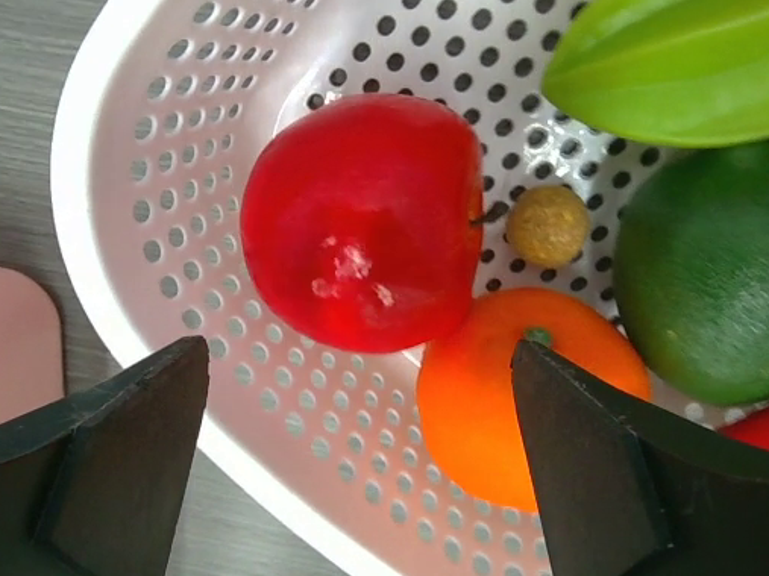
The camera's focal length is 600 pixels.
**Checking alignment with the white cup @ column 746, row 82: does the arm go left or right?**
White cup not found.

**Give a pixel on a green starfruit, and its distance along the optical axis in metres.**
column 713, row 40, 0.150 meters

